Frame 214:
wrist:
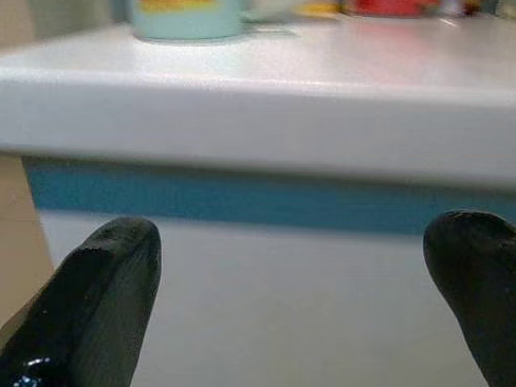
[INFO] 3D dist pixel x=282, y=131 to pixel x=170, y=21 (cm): 14.7
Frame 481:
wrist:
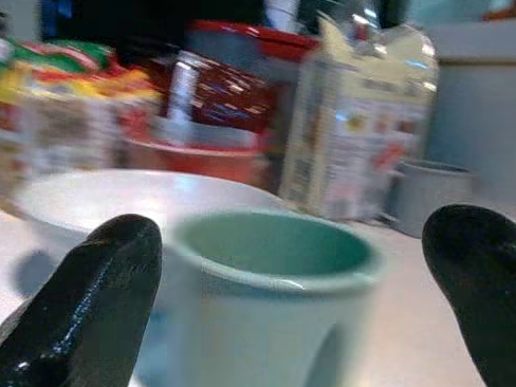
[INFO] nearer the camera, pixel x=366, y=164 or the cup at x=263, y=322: cup at x=263, y=322
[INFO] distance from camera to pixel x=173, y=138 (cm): 47.0
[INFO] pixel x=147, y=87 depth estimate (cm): 46.4
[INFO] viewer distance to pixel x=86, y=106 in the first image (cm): 18.0
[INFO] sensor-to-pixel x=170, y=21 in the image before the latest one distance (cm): 27.2
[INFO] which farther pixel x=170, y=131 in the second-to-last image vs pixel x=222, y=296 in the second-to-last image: pixel x=222, y=296 in the second-to-last image
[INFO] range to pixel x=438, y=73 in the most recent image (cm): 54.5
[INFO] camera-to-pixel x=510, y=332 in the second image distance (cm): 7.1
